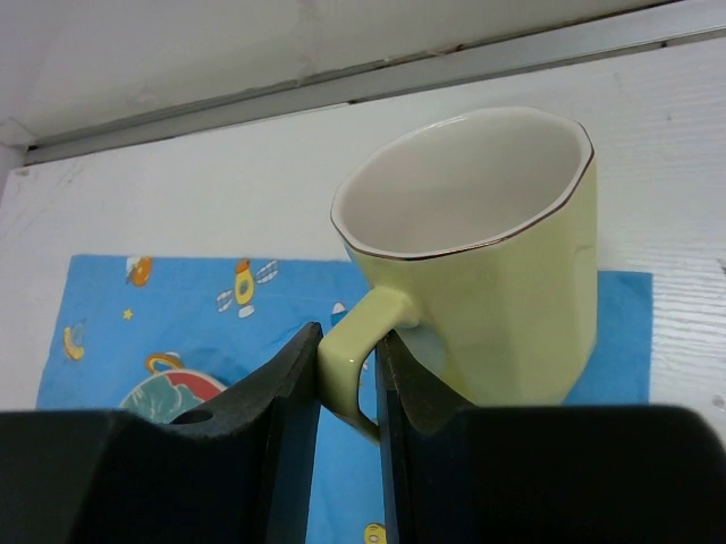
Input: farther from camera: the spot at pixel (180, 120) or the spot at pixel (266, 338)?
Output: spot at pixel (180, 120)
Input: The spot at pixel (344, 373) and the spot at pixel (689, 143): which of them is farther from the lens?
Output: spot at pixel (689, 143)
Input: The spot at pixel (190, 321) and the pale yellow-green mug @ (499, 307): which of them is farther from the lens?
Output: spot at pixel (190, 321)
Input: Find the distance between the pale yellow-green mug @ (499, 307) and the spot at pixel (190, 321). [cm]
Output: 29.8
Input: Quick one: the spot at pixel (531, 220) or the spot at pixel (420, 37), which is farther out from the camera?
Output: spot at pixel (420, 37)
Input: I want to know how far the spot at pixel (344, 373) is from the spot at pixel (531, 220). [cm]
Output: 6.7
